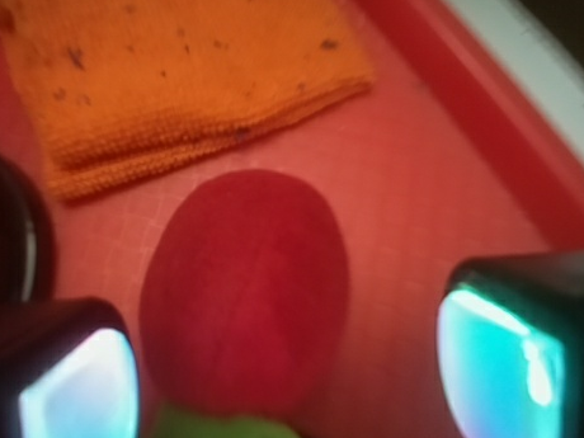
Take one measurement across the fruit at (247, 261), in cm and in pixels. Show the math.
True size: about 5.1 cm
Opposite edges: (235, 413), (255, 169)
Size in pixels = sqrt((255 - 235)^2 + (413 - 169)^2) = 245 px
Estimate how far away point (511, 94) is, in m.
0.125
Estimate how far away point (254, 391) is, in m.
0.075
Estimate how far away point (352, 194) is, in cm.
13.0
